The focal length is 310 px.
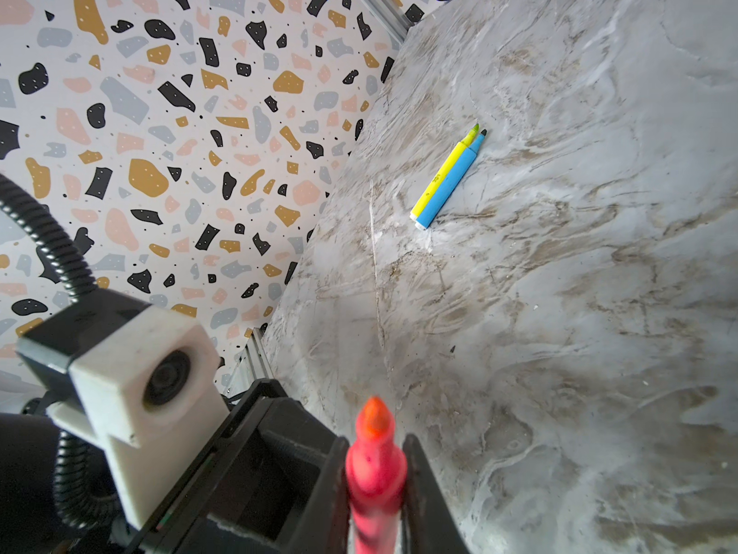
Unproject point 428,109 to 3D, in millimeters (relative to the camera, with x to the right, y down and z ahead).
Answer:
(92, -240, 470)

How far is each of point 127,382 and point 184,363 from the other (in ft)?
0.070

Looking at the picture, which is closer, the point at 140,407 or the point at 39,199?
the point at 140,407

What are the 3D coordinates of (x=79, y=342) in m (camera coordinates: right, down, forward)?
(-0.089, 0.019, 0.098)

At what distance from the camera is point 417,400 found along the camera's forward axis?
285 millimetres

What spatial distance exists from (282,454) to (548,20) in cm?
45.6

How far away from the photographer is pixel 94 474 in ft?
0.450

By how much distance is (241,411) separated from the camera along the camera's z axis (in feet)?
0.543

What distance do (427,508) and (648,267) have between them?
0.672 feet

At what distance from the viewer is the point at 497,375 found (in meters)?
0.235

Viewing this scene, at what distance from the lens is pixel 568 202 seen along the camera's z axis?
24.0 cm

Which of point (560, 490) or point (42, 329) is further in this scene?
point (560, 490)

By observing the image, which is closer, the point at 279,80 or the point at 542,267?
the point at 542,267

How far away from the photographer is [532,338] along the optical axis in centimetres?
22.4

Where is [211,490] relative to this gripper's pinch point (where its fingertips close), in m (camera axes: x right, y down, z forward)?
(-0.066, 0.032, 0.035)

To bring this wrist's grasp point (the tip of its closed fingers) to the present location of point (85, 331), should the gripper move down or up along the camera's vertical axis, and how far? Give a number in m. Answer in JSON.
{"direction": "up", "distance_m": 0.033}

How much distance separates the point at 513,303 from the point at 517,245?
0.050m

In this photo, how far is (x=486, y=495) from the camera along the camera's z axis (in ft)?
0.691

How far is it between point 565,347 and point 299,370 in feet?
1.249

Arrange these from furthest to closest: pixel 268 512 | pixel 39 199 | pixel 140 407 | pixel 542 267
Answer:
pixel 39 199
pixel 542 267
pixel 268 512
pixel 140 407

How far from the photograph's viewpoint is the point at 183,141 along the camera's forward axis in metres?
0.592

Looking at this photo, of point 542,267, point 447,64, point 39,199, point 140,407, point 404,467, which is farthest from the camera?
point 39,199

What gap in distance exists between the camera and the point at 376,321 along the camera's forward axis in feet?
1.242

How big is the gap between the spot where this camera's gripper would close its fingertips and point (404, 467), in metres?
0.023

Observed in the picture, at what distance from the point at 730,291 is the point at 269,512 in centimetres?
25.5

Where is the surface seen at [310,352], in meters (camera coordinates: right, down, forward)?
(-0.089, 0.107, 0.478)

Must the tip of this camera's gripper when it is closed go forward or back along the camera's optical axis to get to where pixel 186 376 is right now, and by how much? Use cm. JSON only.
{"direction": "forward", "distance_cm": 1.8}
